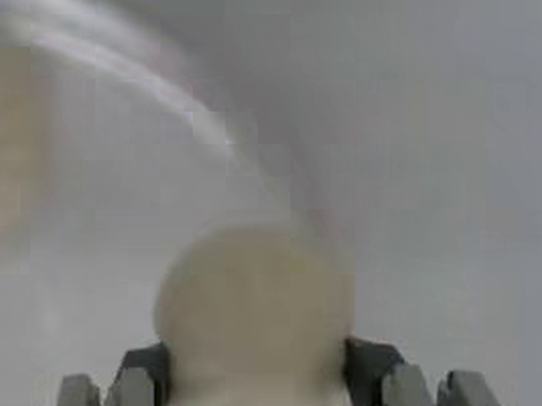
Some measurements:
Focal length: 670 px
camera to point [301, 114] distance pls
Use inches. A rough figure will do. 13 inches.
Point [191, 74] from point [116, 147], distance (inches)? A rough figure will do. 2 inches.
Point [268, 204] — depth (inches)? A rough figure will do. 12 inches.
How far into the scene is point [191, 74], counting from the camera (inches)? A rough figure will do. 11 inches.
